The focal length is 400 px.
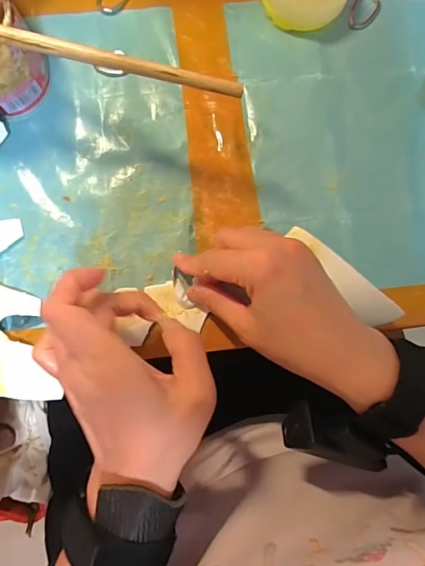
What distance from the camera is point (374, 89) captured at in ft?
1.052

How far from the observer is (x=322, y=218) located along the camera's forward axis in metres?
0.311

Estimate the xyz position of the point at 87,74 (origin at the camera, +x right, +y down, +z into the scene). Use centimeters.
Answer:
(-9.8, -16.3, 31.0)

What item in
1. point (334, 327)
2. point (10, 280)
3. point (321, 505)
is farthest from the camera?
point (10, 280)

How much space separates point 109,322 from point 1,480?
34.7 cm

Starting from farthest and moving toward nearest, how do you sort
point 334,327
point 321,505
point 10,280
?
point 10,280
point 321,505
point 334,327

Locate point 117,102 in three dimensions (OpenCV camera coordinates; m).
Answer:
(-0.074, -0.141, 0.309)

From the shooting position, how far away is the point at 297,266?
0.770ft

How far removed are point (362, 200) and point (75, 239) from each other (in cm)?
22.5

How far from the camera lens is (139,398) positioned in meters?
0.212

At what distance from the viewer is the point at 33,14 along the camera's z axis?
0.309m

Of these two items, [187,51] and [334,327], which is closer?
[334,327]

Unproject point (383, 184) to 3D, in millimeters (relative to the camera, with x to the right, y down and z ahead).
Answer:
(136, -78, 315)

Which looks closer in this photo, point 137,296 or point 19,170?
point 137,296

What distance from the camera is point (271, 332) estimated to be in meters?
0.240

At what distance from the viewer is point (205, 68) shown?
313 millimetres

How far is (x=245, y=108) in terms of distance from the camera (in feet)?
1.024

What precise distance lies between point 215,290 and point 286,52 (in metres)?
0.203

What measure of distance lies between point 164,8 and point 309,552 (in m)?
0.392

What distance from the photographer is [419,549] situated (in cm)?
19.4

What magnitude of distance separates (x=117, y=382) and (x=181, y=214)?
5.68 inches

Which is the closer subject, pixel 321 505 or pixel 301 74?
pixel 321 505
